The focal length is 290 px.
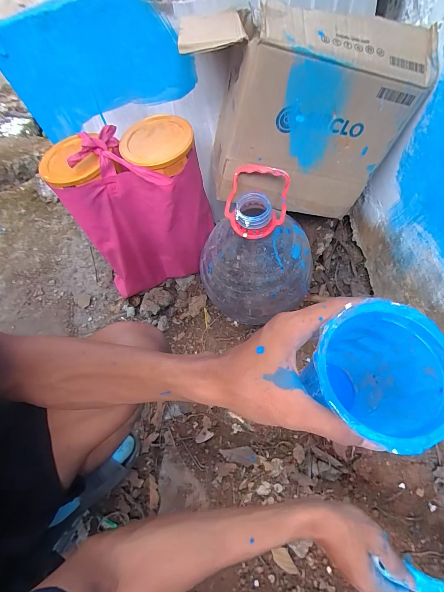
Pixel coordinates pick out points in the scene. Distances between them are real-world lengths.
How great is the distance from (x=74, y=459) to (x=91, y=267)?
56.5 centimetres

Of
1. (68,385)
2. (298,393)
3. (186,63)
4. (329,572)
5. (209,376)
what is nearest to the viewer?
(298,393)

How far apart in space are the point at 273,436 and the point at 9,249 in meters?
0.87

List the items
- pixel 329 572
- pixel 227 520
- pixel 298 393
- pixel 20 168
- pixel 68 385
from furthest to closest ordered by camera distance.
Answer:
pixel 20 168
pixel 329 572
pixel 227 520
pixel 68 385
pixel 298 393

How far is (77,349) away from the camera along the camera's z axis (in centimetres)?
29.1

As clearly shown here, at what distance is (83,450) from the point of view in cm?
36.1

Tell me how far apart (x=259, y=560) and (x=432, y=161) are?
0.69 metres

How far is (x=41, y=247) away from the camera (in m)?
0.84

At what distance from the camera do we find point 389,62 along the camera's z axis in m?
0.40

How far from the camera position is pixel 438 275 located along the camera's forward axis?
0.46m

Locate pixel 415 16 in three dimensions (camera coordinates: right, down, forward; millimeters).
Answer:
(306, -442, 459)

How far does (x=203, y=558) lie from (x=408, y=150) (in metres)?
0.66

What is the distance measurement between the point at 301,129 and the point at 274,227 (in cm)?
15.6

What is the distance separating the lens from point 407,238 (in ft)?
1.72

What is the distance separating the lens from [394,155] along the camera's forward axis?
0.53 metres

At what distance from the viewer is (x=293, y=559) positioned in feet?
1.52

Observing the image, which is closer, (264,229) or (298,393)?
(298,393)

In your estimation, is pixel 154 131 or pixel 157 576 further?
pixel 154 131

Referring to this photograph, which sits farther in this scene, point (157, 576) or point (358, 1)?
point (358, 1)

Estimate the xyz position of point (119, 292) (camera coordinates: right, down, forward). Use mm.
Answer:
(-270, -10, 763)

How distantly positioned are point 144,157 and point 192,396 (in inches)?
16.47

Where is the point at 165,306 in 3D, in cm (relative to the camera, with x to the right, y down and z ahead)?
(-14.1, 2.6, 72.6)

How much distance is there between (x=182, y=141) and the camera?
499 millimetres
